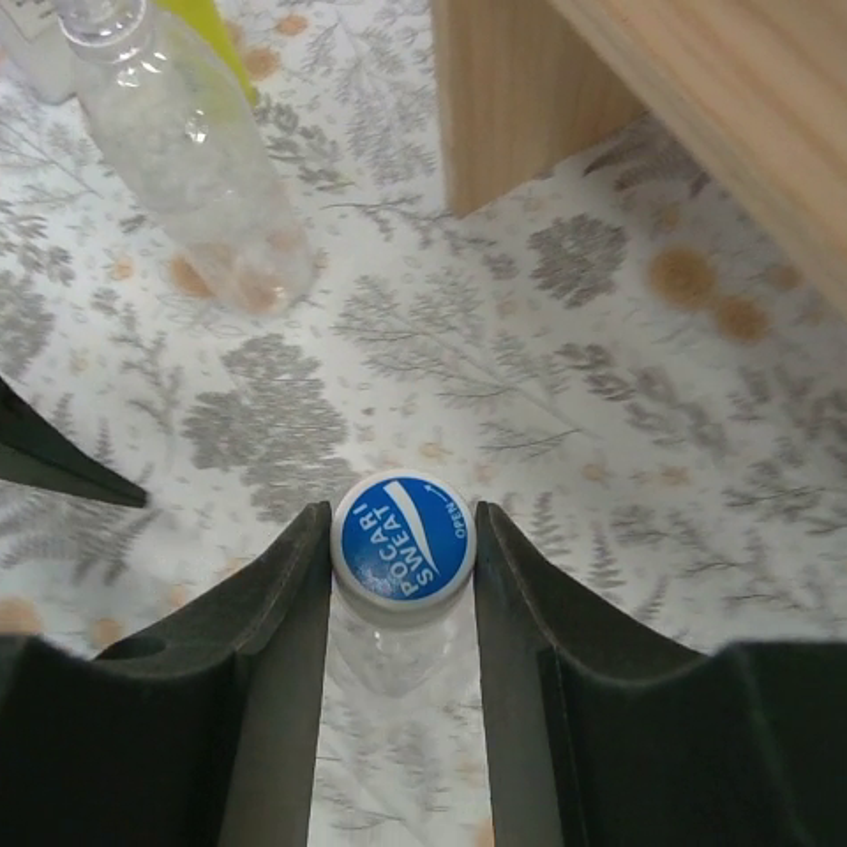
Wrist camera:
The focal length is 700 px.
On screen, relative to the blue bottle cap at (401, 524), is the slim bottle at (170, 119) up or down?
up
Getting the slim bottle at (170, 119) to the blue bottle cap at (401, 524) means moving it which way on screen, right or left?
right
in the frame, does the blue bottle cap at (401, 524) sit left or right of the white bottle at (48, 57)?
right
